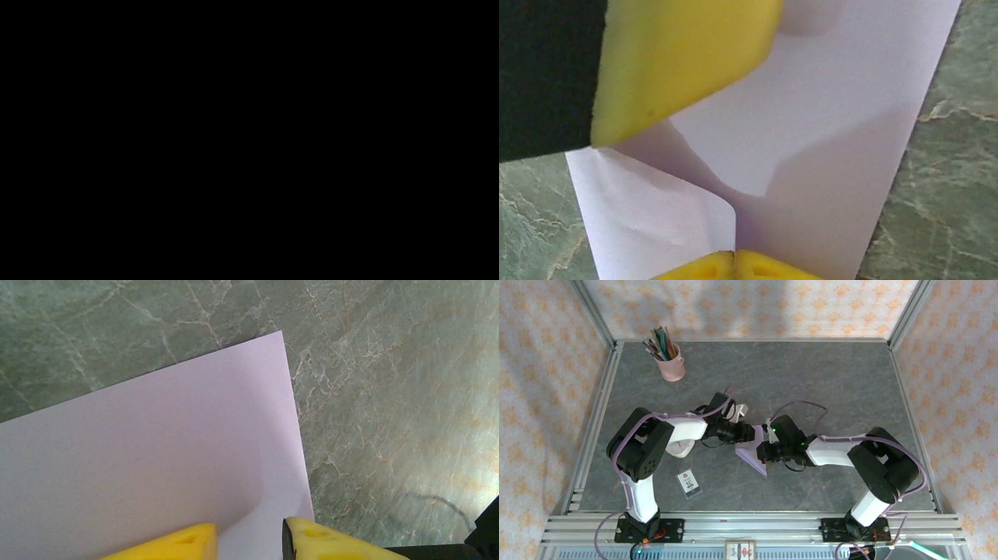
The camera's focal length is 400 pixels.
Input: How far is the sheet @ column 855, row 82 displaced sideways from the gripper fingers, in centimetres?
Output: right by 2.5
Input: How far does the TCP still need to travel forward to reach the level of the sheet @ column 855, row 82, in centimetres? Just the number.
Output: 1.3
